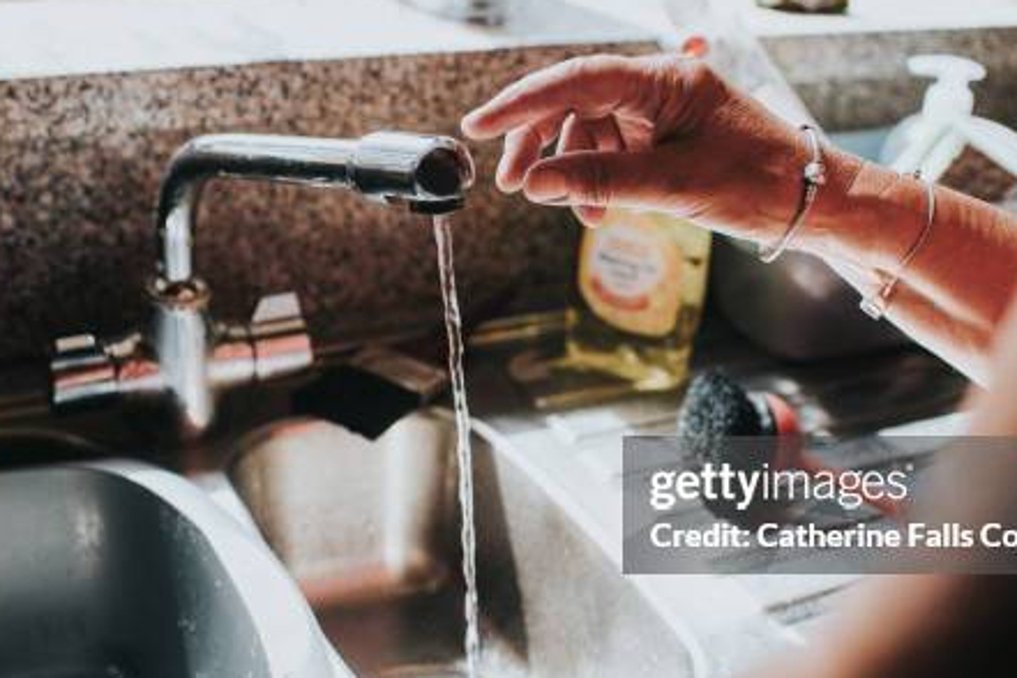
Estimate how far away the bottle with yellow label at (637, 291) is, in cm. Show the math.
Edge pixels: (664, 216), (633, 390)
True size ≈ 15.1 cm
Size in the image = sqrt((664 - 633)^2 + (390 - 216)^2) = 177 px
Focal length ≈ 1280 px
Distance = focal length * true size / size in the image = 1280 * 15.1 / 177 = 109.2 cm
